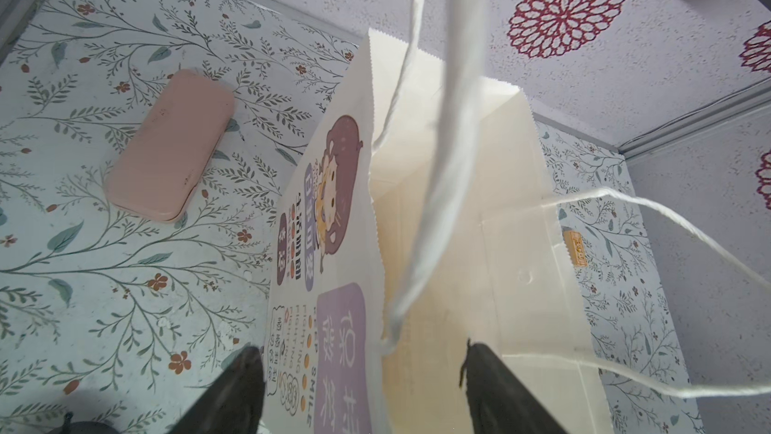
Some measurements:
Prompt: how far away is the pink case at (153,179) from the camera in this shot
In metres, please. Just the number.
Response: 0.315

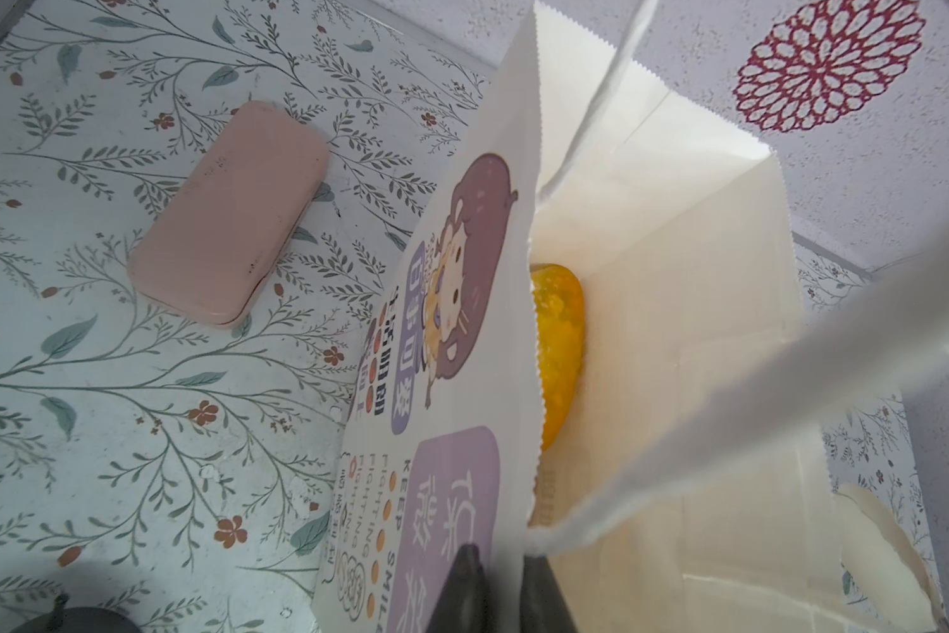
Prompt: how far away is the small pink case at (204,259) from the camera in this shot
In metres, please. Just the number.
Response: 0.290

